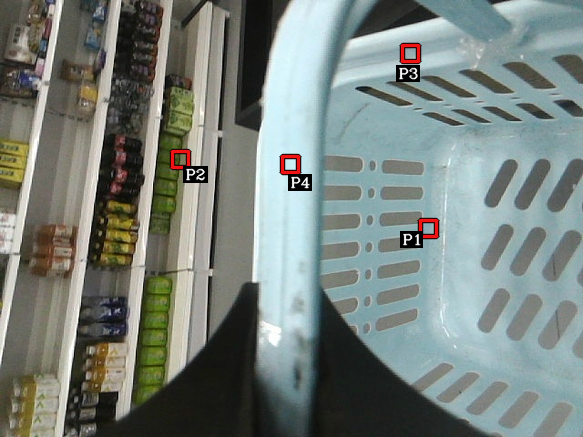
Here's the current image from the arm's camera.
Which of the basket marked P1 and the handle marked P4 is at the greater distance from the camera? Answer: basket
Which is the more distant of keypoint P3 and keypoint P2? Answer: keypoint P2
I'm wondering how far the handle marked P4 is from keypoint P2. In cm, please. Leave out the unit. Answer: 279.9
